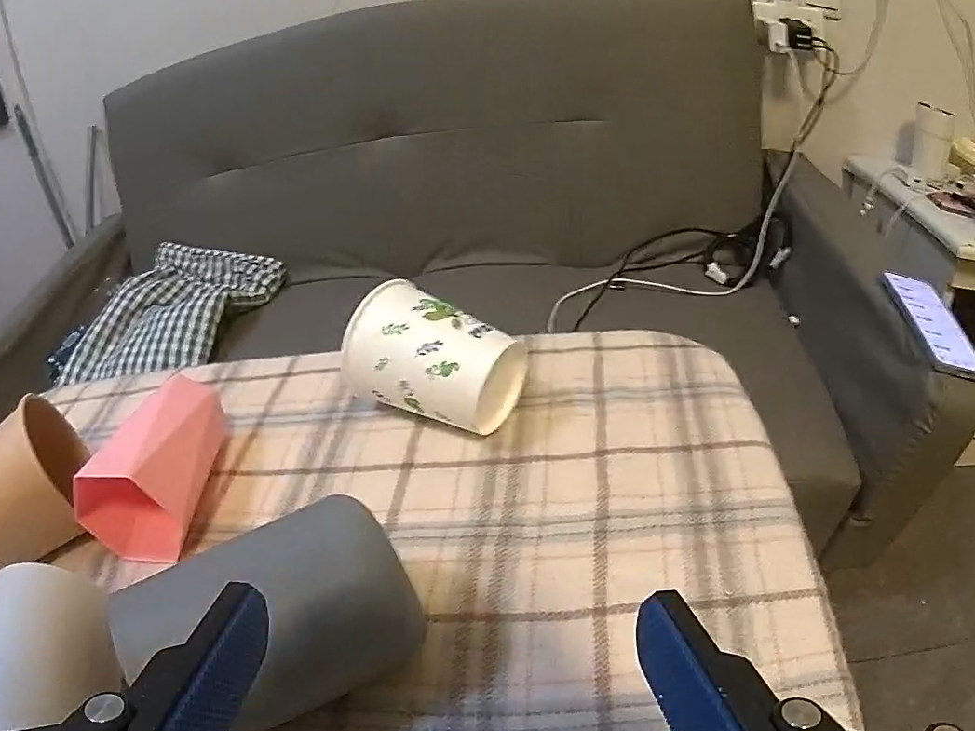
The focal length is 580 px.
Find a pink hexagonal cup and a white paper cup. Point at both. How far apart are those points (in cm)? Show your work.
Pink hexagonal cup: pixel (182, 416), depth ≈ 28.2 cm
White paper cup: pixel (415, 354), depth ≈ 28.3 cm
Gap across the image ≈ 12.9 cm
Depth gap = 28.3 − 28.2 = 0.1 cm
Total distance = √(gap across the image² + depth gap²) = √(12.9² + 0.1²) = 12.9 cm
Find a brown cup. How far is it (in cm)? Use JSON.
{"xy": [1, 509], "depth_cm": 23.2}
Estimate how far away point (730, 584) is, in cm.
21.8
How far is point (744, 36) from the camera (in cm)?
60.6
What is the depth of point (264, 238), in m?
0.917
